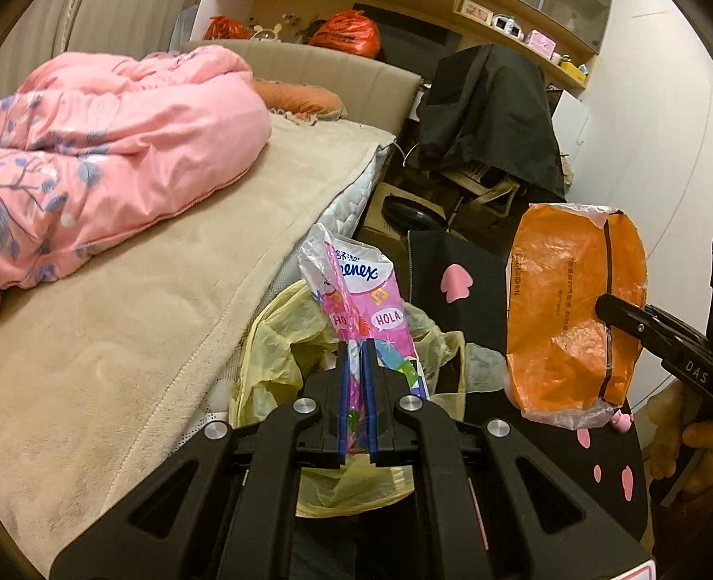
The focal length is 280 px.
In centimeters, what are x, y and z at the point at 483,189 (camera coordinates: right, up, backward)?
(54.9, 42.7, -106.8)

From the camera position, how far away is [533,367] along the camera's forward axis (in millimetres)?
155

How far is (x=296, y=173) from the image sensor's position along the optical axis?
0.50m

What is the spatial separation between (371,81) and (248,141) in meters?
1.01

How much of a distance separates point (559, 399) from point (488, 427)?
12.6cm

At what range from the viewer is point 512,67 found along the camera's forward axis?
0.69 metres

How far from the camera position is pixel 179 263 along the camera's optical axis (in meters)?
0.25

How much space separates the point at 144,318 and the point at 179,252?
9.3cm

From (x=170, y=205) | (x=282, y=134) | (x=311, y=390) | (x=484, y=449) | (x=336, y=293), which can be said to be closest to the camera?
(x=484, y=449)

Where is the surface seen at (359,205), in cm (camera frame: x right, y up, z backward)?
(0.7, 16.8, -54.9)

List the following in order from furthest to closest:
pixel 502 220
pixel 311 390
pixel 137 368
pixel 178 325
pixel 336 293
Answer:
pixel 502 220 → pixel 178 325 → pixel 137 368 → pixel 336 293 → pixel 311 390

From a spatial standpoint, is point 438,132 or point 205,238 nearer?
point 205,238

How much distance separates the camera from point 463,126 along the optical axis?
2.959ft

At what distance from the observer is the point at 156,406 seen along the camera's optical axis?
0.15 m

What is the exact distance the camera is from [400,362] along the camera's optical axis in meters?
0.14

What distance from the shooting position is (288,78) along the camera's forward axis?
1.08 m

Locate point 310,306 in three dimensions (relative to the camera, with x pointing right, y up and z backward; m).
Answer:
(-0.049, -0.018, -0.297)

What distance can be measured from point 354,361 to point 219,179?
1.124 feet

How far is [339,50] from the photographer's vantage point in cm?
101.9

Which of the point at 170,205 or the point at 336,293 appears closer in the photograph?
the point at 336,293

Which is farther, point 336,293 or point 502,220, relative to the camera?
point 502,220

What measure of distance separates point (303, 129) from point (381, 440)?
36.50 inches

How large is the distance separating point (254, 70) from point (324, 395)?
161.0 cm
